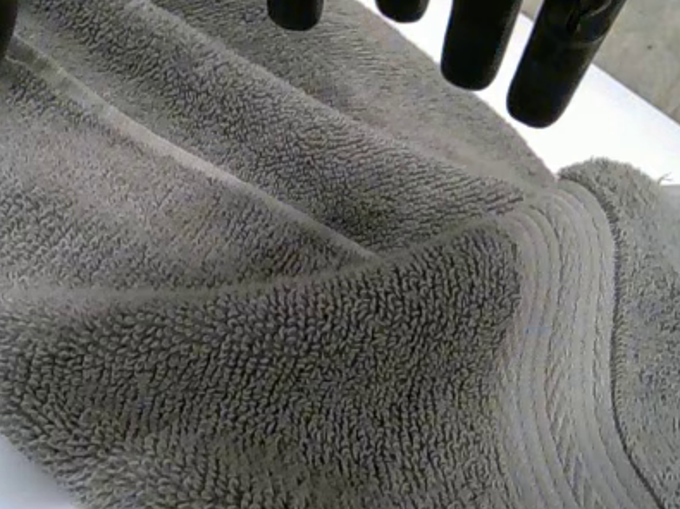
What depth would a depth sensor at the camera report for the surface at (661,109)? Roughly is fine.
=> 642 millimeters
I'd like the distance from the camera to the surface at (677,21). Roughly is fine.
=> 624 millimeters
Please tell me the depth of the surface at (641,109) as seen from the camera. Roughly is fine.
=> 624 millimeters
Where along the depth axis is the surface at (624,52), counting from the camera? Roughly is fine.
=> 658 millimeters
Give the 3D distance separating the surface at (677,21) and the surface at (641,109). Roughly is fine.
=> 82 millimeters
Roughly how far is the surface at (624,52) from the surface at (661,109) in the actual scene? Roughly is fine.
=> 64 millimeters
